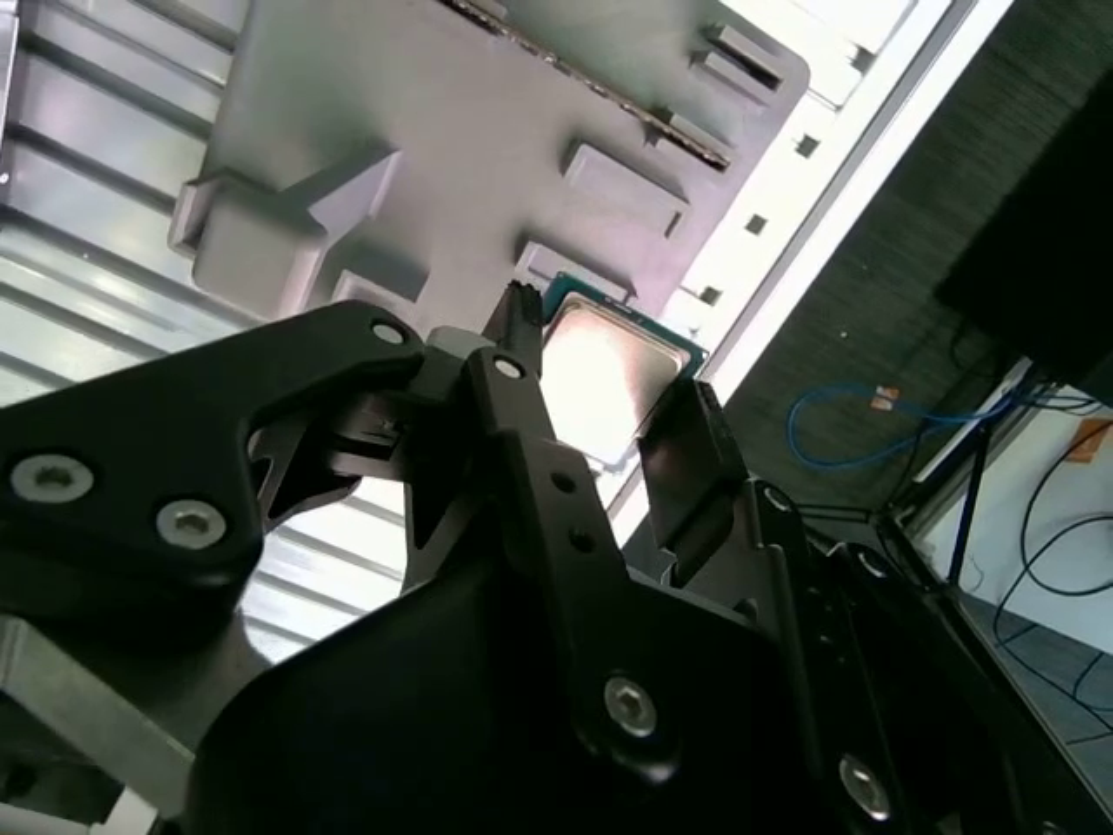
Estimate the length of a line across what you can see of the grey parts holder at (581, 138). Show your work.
Real span ~ 24.5 cm
Edges: (206, 166), (753, 166)
Span in the image = 753 - 206 = 547 px
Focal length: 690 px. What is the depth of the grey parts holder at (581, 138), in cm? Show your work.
Distance from the camera = focal length * real span / span in the image = 690 * 24.5 / 547 = 30.9 cm
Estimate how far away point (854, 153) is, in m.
0.312
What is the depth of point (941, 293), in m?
1.221
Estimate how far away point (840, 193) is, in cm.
31.9
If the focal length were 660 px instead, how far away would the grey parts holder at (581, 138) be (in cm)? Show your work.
Distance from the camera = focal length * real span / span in the image = 660 * 24.5 / 547 = 29.6 cm
